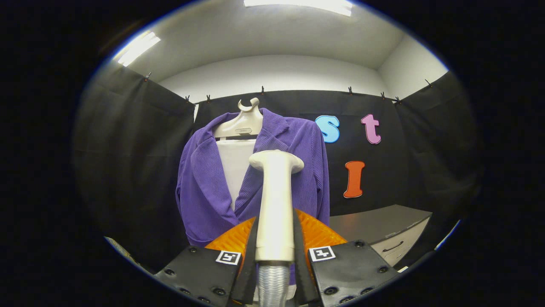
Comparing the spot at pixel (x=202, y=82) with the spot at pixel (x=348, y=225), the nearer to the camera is the spot at pixel (x=348, y=225).
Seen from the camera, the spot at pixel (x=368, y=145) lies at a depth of 0.951m.
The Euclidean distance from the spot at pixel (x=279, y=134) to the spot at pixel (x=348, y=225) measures 0.512m.
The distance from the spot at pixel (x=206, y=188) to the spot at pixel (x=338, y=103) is 1.214m.
